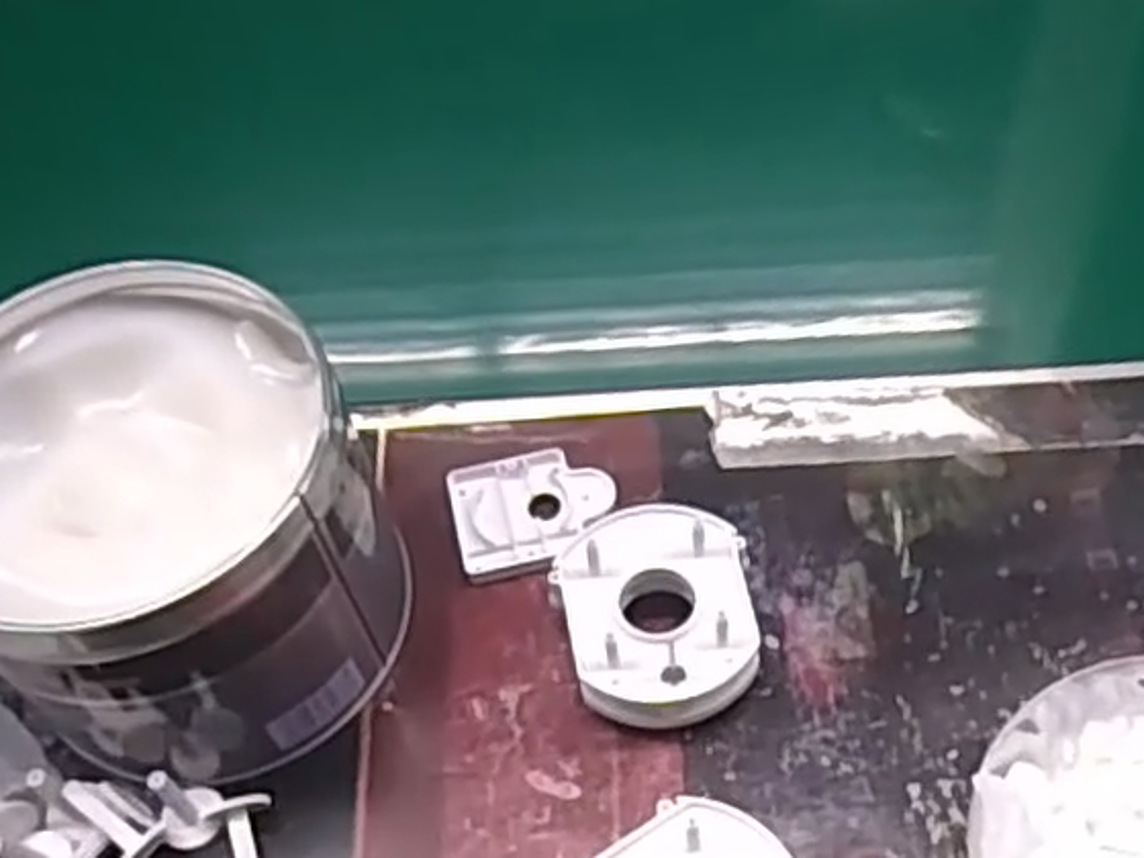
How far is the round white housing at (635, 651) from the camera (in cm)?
42.4
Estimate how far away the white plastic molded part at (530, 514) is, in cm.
46.1
